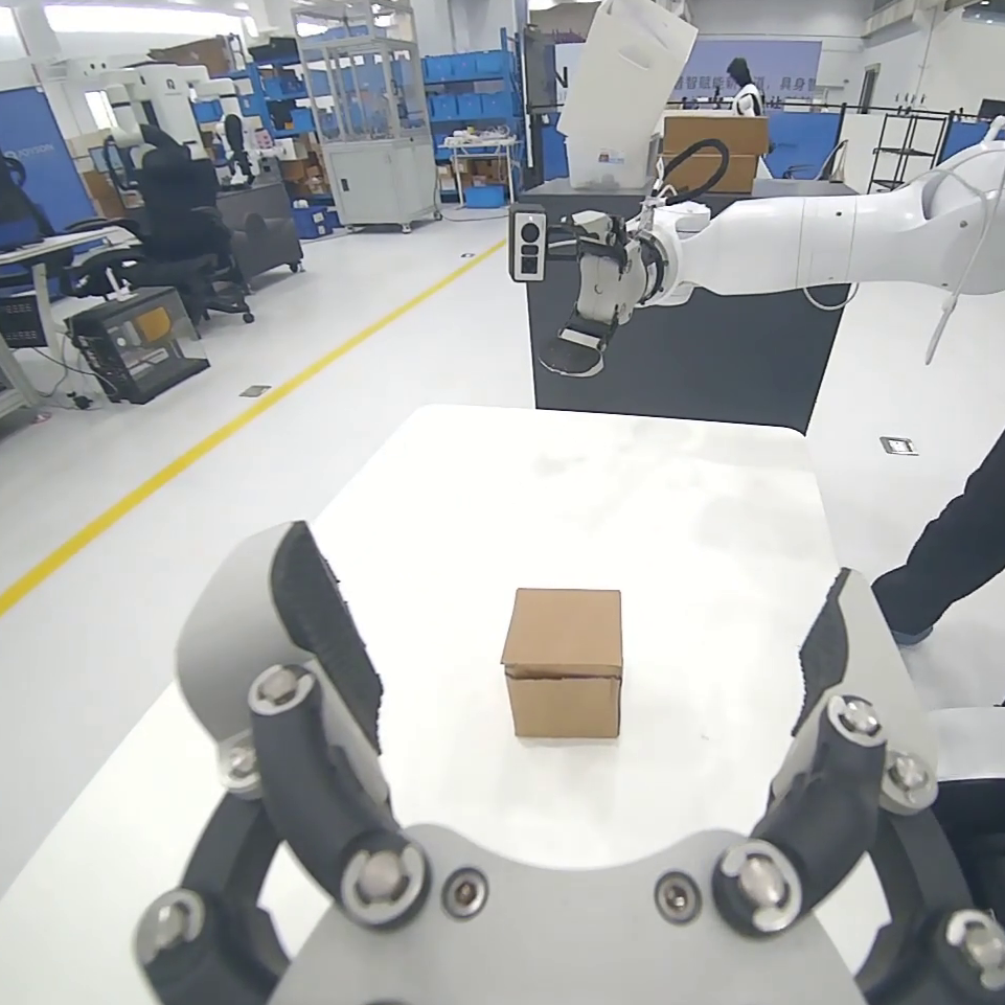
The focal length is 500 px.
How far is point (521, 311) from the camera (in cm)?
317.1
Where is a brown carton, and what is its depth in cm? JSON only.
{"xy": [562, 648], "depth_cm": 34.5}
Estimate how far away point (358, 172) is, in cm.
501.7
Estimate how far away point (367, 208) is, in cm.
522.8
